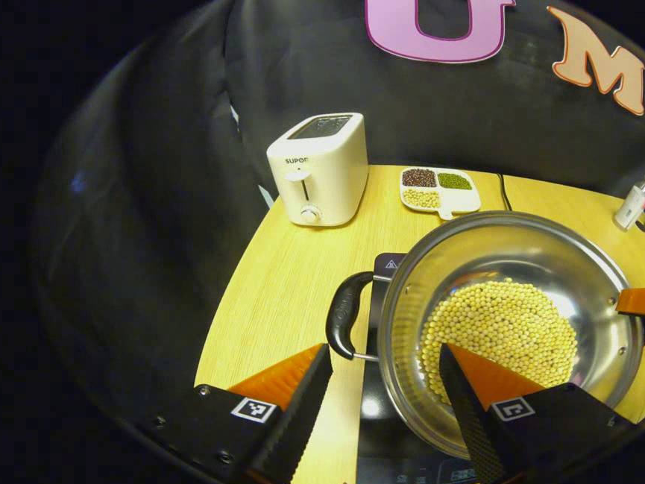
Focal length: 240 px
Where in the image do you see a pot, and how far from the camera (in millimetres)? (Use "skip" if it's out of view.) (510, 327), 164 millimeters
